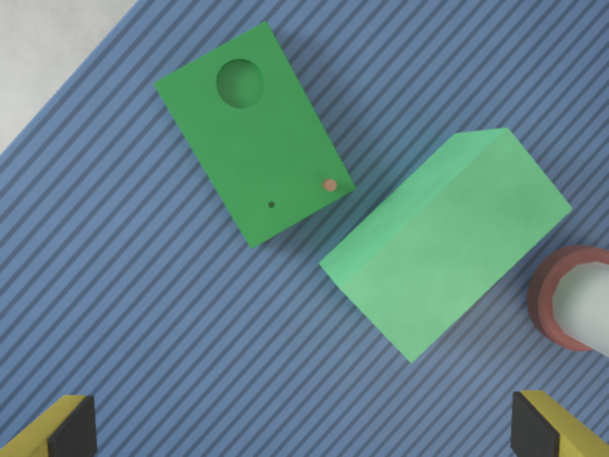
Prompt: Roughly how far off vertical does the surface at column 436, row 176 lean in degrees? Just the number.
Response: 0

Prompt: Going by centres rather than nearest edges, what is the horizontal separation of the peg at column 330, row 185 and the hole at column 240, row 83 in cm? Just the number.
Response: 9.6

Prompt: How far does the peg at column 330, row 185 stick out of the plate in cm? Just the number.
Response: 1.2

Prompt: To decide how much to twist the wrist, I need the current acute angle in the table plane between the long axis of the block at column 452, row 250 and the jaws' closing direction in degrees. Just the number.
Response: 43

